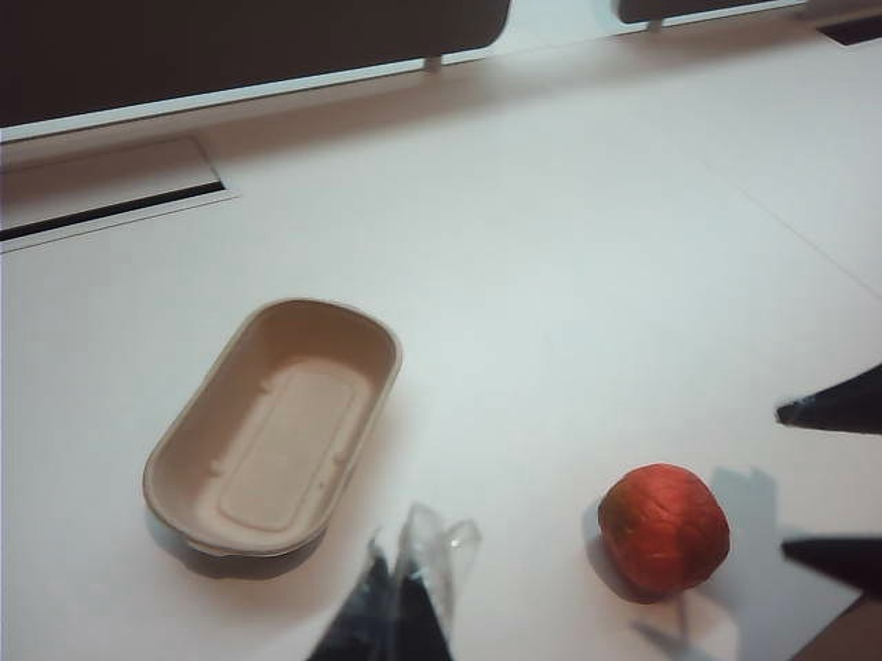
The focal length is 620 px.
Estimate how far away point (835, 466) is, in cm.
48.7
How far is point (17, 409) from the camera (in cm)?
42.7
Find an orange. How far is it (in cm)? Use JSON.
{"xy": [663, 522], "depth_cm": 36.1}
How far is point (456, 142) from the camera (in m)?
0.710
